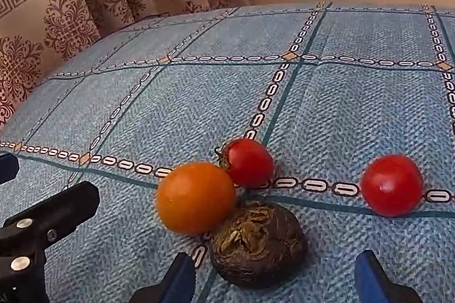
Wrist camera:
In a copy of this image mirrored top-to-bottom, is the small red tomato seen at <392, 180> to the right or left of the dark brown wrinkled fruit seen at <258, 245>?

Right.

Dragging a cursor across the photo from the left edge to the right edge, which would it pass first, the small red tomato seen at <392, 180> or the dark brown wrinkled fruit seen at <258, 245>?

The dark brown wrinkled fruit.

